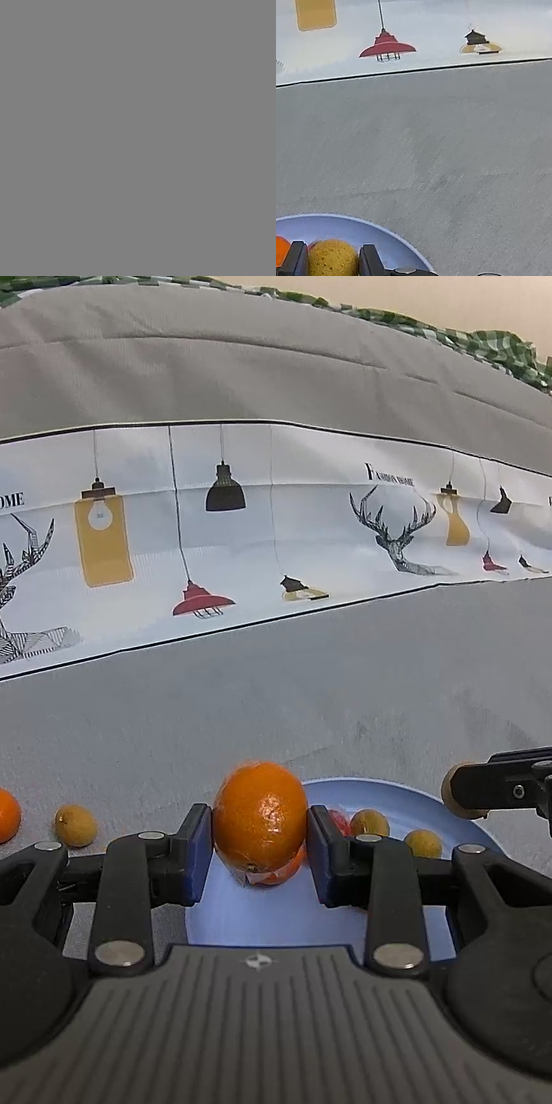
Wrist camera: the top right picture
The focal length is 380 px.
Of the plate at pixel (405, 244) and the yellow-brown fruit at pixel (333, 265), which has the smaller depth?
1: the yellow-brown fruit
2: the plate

1

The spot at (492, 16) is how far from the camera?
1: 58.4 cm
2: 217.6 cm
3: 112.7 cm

1

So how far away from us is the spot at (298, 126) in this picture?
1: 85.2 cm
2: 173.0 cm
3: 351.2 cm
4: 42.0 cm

4

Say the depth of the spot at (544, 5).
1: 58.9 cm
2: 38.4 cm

1

